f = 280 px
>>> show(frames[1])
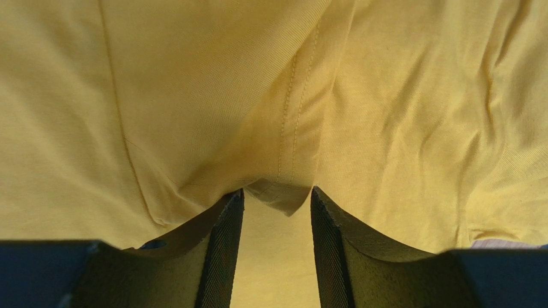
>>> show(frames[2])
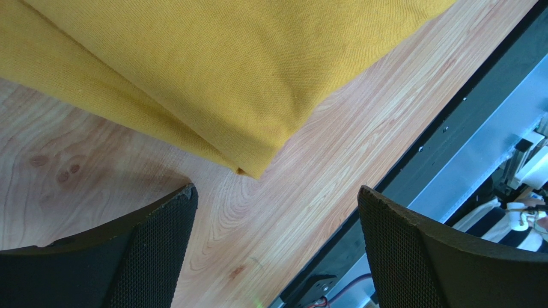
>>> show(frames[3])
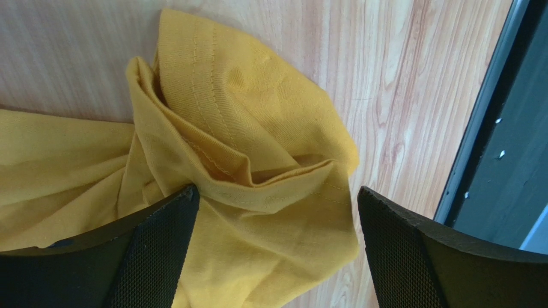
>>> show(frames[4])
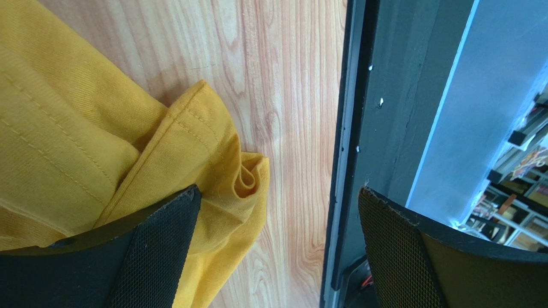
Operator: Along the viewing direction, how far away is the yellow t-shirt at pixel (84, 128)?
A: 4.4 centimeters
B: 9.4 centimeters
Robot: B
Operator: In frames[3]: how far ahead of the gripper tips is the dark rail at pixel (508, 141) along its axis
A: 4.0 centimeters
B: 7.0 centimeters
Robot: B
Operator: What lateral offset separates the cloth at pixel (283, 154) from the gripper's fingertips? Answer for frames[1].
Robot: right by 0.4 centimeters
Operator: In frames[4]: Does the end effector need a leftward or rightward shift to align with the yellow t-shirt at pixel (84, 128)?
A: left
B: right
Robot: A
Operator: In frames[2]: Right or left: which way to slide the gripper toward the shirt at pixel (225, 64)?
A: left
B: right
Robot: A
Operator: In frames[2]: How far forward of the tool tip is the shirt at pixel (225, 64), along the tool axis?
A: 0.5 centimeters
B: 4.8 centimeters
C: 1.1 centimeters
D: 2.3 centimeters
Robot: D
